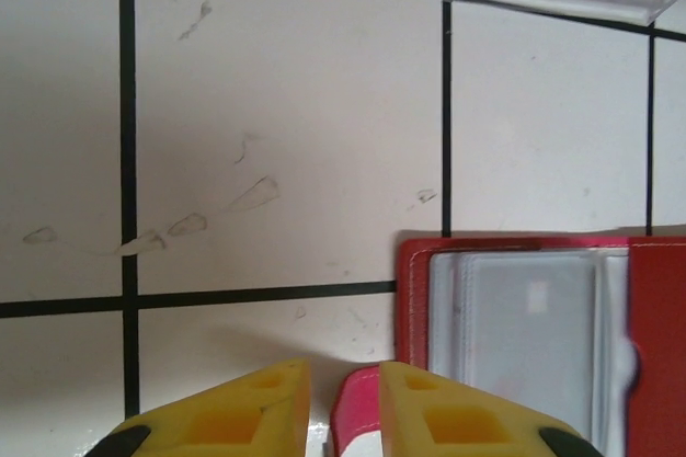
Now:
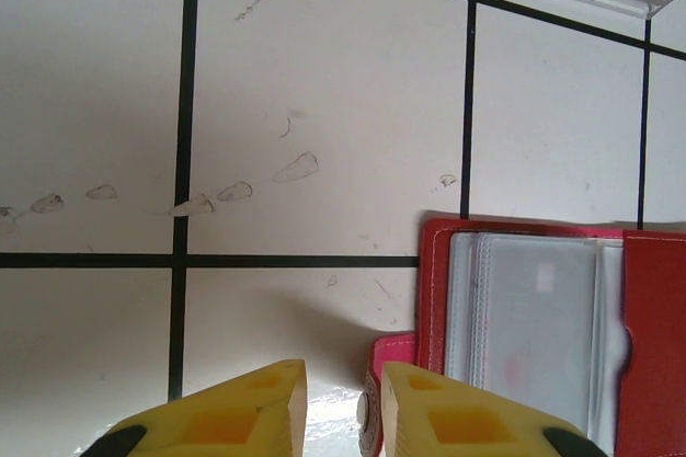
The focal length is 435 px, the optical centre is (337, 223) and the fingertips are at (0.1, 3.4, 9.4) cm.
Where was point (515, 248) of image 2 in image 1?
[502, 267]
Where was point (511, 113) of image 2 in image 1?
[496, 117]
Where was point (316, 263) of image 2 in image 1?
[281, 295]
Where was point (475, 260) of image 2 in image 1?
[457, 282]
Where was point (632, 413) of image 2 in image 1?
[644, 435]
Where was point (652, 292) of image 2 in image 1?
[663, 303]
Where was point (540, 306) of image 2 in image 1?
[533, 327]
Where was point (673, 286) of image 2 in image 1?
out of view
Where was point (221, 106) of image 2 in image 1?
[168, 135]
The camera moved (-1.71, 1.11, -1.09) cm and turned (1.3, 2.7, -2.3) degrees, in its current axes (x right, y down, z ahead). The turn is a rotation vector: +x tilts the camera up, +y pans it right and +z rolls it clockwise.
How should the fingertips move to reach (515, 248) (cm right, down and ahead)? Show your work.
In image 1: (502, 267)
Lens distortion: small
Corrected for the turn = (502, 267) rotated by (-1.3, -2.7, 2.3) degrees = (477, 282)
Parallax in x = 477 - 515 = -38 px
Pixels from centre = 477 - 337 = 140 px
Depth = (focal length * move right - pixels from centre * move ahead) / parallax = (435 * (-1.71) - 140 * (-1.09)) / (-38) = (-743.85 - (-152.6)) / (-38) = -591.25 / (-38) = 15.6 cm
Right of the camera = (x - centre x) * depth / focal length = (515 - 337) * 15.6 / 435 = 6.4 cm
Down from the camera = (y - centre y) * depth / focal length = (248 - 223) * 15.6 / 435 = 0.9 cm
Offset = (right, down, depth) - fingertips = (6.4, 0.9, 15.6) - (0.1, 3.4, 9.4) = (6.3, -2.5, 6.2) cm
If I closed now, would that point be between the fingertips? no
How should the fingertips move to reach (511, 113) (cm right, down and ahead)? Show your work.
In image 1: (496, 117)
Lens distortion: small
Corrected for the turn = (496, 117) rotated by (-1.3, -2.7, 2.3) degrees = (476, 135)
Parallax in x = 476 - 511 = -35 px
Pixels from centre = 476 - 337 = 139 px
Depth = (focal length * move right - pixels from centre * move ahead) / parallax = (435 * (-1.71) - 139 * (-1.09)) / (-35) = (-743.85 - (-151.51)) / (-35) = -592.34 / (-35) = 16.9 cm
Right of the camera = (x - centre x) * depth / focal length = (511 - 337) * 16.9 / 435 = 6.8 cm
Down from the camera = (y - centre y) * depth / focal length = (113 - 223) * 16.9 / 435 = -4.3 cm
Offset = (right, down, depth) - fingertips = (6.8, -4.3, 16.9) - (0.1, 3.4, 9.4) = (6.7, -7.7, 7.5) cm
If I closed now, would that point be between the fingertips? no
